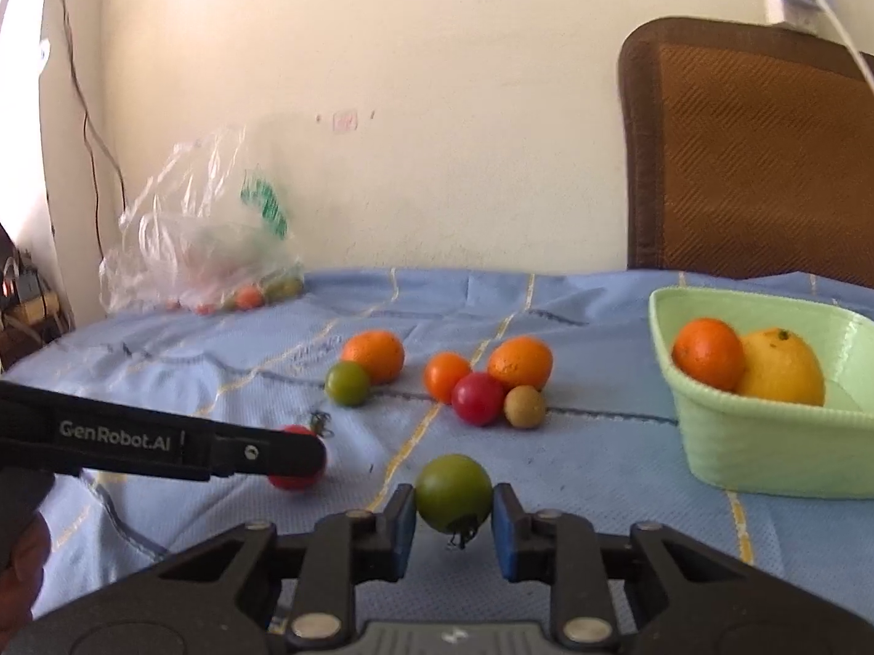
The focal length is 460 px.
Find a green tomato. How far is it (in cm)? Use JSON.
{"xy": [453, 493], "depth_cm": 13.5}
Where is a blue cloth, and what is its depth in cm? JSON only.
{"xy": [585, 458], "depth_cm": 20.8}
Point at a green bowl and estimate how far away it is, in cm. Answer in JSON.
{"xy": [832, 458], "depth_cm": 13.7}
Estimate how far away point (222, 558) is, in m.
0.07
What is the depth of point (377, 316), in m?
0.43
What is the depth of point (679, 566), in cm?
7.6
